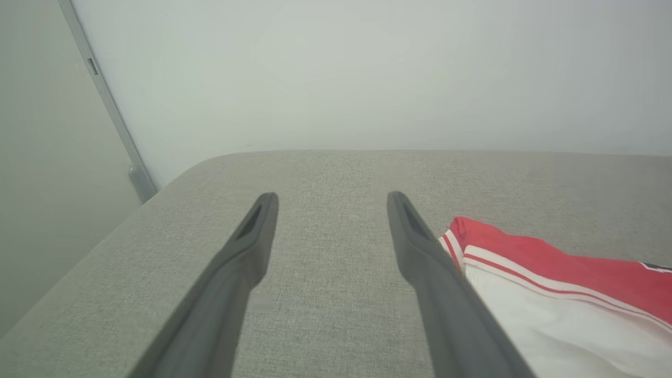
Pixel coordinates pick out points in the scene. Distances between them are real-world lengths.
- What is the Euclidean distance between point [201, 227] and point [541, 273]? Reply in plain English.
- Close to 13.4 inches.
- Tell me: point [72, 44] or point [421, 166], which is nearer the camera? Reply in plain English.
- That's point [421, 166].
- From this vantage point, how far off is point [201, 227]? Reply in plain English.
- Somewhere near 13.0 inches.
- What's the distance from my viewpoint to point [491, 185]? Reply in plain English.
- It's about 13.3 inches away.
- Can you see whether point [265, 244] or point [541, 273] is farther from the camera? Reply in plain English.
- I think point [541, 273].
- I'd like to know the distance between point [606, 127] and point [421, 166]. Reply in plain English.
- Roughly 18.2 inches.
